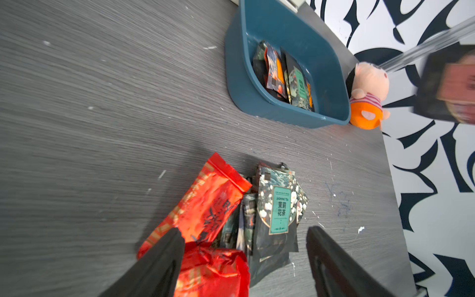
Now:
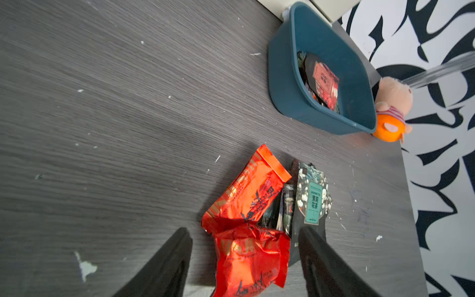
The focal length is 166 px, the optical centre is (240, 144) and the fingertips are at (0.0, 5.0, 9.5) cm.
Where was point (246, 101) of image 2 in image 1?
[198, 103]
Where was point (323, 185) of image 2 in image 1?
[293, 187]
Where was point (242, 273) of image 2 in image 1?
out of view
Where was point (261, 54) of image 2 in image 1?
[217, 47]
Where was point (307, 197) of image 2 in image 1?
[271, 205]
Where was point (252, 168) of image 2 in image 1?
[203, 182]
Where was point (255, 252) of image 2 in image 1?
[205, 282]
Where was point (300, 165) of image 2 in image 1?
[262, 171]
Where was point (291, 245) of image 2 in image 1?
[252, 264]
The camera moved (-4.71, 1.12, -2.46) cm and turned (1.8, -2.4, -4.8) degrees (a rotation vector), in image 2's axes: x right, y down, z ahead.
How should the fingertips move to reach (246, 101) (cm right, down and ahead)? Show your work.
In image 1: (198, 103)
Lens distortion: small
With the camera's turn undone = (198, 103) rotated by (-1.8, 2.4, 4.8) degrees = (209, 106)
Disparity in x = 209 - 246 = -37 px
Pixels from centre = 209 - 240 = -31 px
Depth = (focal length · move right - pixels from centre · move ahead) / disparity = (166 · (-4.71) - (-31) · (-2.46)) / (-37) = (-781.86 - 76.26) / (-37) = -858.12 / (-37) = 23.2 cm
Right of the camera ≈ 0.8 cm
Down from the camera ≈ -5.6 cm
Offset = (right, down, depth) - fingertips = (0.8, -5.6, 23.2) - (0.0, 5.0, 9.5) = (0.8, -10.6, 13.7) cm
Between the fingers? no
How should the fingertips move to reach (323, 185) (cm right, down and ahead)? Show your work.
In image 1: (293, 187)
Lens distortion: small
With the camera's turn undone = (293, 187) rotated by (-1.8, 2.4, 4.8) degrees = (297, 198)
Disparity in x = 297 - 323 = -26 px
Pixels from centre = 297 - 240 = 57 px
Depth = (focal length · move right - pixels from centre · move ahead) / disparity = (166 · (-4.71) - 57 · (-2.46)) / (-26) = (-781.86 - (-140.22)) / (-26) = -641.64 / (-26) = 24.7 cm
Right of the camera ≈ 12.4 cm
Down from the camera ≈ 5.8 cm
Offset = (right, down, depth) - fingertips = (12.4, 5.8, 24.7) - (0.0, 5.0, 9.5) = (12.4, 0.8, 15.2) cm
Between the fingers? no
